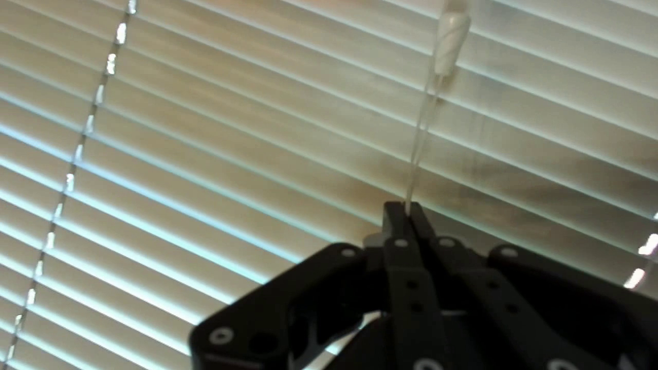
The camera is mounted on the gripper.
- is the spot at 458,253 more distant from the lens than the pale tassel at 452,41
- no
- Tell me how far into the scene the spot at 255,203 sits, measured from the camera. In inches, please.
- 8.5 in
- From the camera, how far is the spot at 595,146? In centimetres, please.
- 19.0 cm
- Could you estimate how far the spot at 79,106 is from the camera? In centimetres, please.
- 22.7 cm
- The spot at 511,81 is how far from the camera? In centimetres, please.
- 19.4 cm
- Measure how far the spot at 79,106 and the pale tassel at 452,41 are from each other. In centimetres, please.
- 21.8 cm
